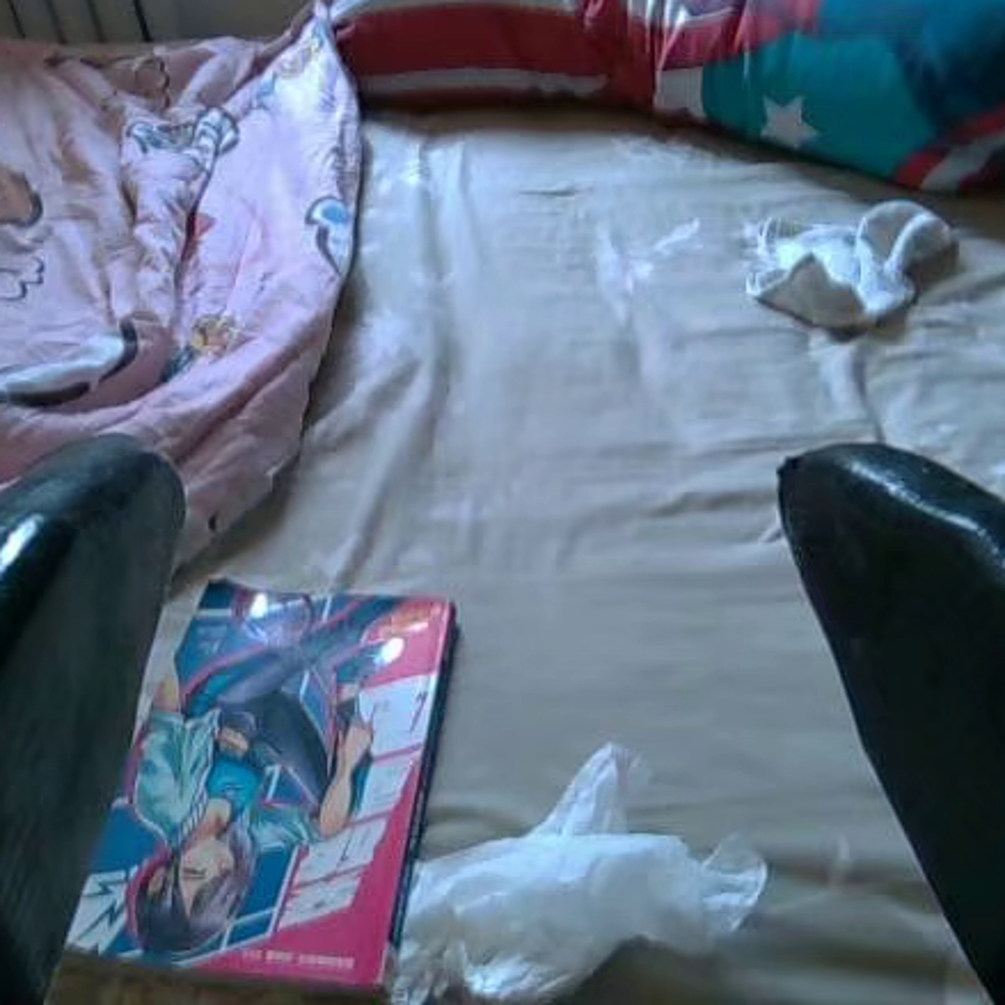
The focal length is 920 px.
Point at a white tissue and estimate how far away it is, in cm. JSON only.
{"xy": [841, 278], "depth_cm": 77.6}
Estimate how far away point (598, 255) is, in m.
0.869
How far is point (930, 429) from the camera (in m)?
0.668
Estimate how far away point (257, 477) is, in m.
0.611
